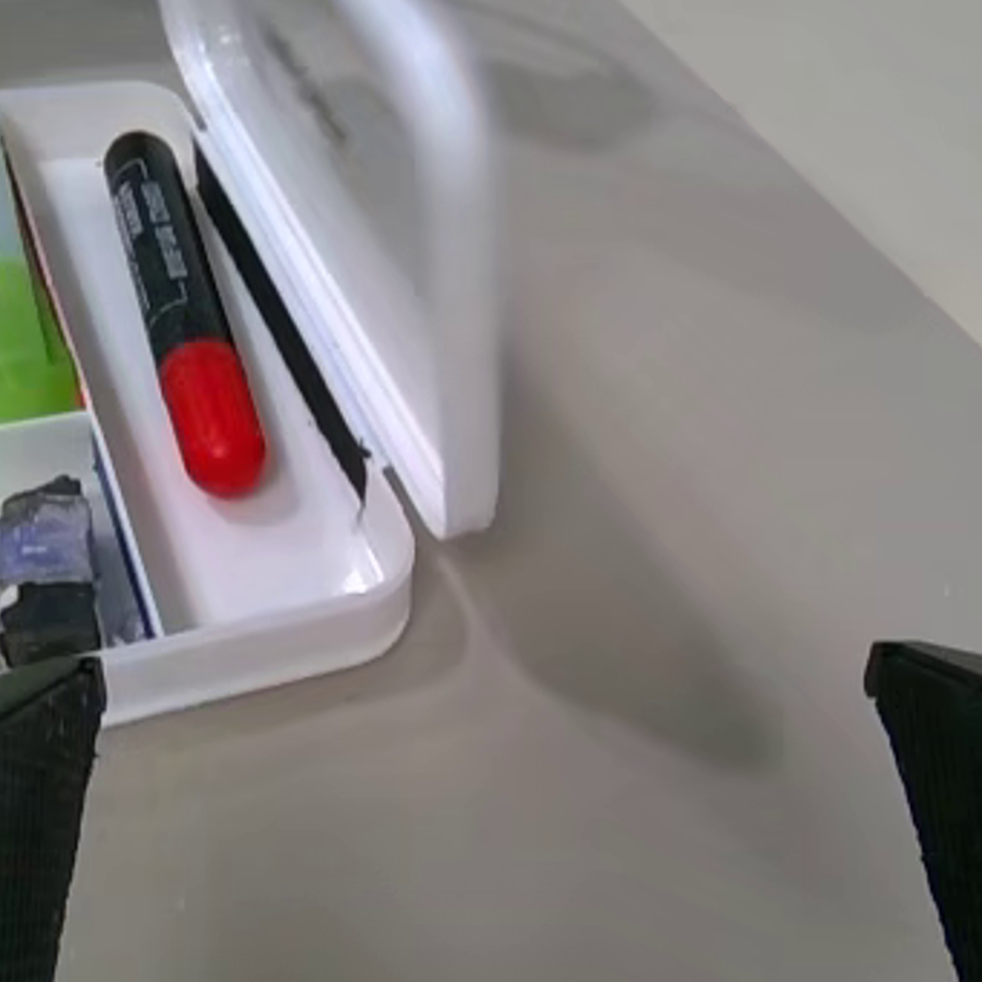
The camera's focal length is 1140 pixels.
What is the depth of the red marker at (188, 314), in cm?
24.8
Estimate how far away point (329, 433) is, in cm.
23.5
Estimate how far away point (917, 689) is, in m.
0.095
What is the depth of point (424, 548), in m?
0.225
